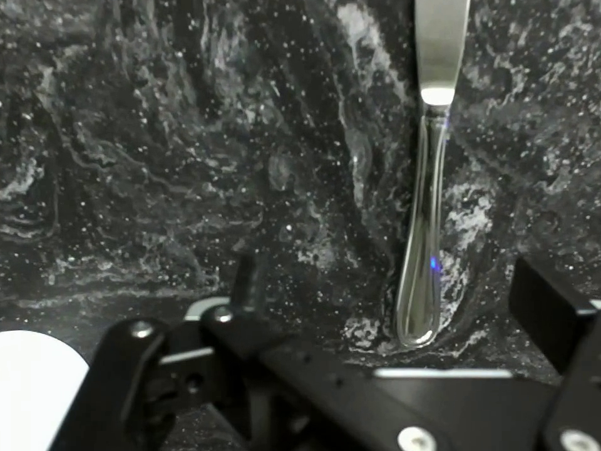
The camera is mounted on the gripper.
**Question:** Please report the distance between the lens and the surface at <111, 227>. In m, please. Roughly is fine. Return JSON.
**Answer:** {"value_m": 0.20}

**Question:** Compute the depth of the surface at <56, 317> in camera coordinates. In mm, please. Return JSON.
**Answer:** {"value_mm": 215}

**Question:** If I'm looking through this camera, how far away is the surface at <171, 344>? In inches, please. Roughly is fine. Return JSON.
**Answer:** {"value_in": 4}

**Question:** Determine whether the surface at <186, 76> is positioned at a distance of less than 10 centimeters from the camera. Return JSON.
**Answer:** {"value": false}

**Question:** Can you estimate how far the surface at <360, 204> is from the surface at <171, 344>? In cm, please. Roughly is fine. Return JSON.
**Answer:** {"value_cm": 11}

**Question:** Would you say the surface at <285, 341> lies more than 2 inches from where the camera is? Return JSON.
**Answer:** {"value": true}

